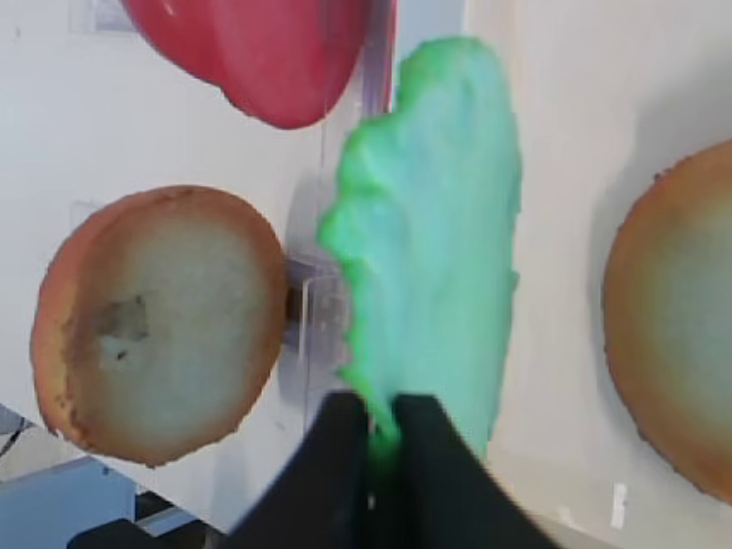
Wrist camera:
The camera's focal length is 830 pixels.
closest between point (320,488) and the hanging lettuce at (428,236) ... Point (320,488)
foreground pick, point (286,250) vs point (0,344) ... Point (286,250)
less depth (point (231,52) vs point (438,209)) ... Point (438,209)
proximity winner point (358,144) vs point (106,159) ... Point (358,144)
